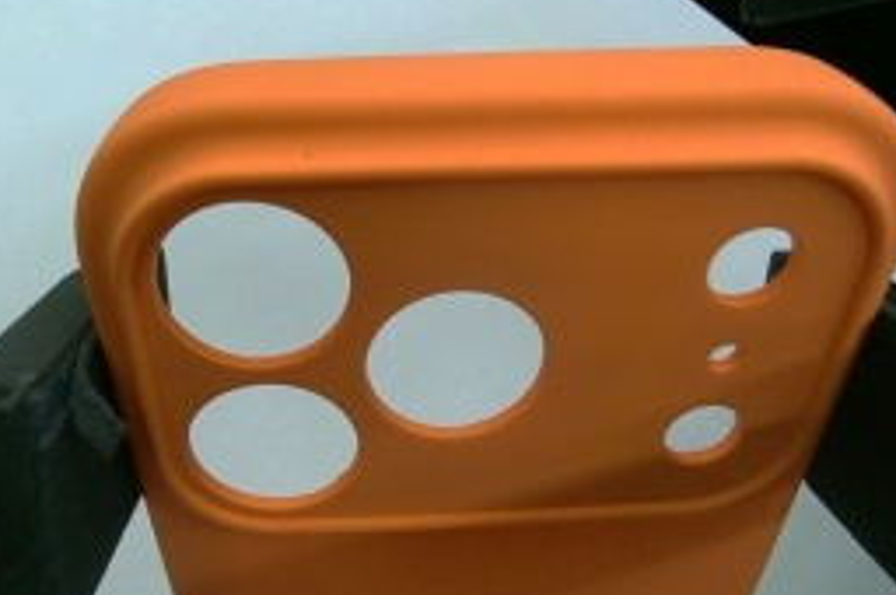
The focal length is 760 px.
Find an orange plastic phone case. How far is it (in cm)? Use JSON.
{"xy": [523, 561], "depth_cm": 9.3}
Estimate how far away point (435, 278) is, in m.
0.073
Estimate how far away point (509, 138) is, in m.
0.067
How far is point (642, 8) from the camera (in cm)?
43.5
